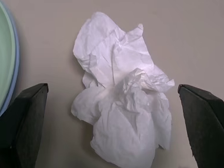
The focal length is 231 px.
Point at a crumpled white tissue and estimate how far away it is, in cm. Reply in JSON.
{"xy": [122, 106], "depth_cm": 13.7}
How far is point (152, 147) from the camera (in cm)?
13.4
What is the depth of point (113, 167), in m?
0.149
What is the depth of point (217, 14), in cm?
21.0
